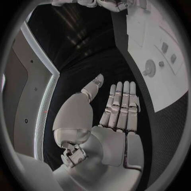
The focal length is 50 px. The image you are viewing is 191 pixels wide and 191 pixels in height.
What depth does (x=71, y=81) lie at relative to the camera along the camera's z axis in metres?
1.152

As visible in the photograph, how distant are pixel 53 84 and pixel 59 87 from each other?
0.261 metres

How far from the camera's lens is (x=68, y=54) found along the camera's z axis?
1050mm

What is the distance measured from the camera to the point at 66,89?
3.728 ft

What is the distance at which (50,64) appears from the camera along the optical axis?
1168 mm

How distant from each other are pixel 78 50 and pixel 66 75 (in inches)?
25.47

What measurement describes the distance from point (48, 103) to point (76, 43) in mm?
1411

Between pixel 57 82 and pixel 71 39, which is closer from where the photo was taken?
pixel 71 39

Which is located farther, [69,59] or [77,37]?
[69,59]

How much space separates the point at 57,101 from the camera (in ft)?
3.697

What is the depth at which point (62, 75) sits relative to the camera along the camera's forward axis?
1.398 m

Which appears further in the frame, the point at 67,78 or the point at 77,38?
the point at 67,78

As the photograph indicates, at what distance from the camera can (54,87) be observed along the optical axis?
1.343m

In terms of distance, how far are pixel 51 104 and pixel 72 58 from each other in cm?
112.0

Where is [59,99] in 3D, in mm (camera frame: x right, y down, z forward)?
(-895, 81, 1125)

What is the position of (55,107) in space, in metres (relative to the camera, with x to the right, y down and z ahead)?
(-0.976, 0.228, 1.087)

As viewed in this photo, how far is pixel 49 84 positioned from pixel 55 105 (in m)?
0.577

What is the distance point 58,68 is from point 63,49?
62.7cm

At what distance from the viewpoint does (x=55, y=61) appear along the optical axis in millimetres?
1171

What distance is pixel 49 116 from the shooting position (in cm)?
106.5

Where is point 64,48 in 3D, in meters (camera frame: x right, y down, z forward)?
(-0.706, -0.840, 0.933)
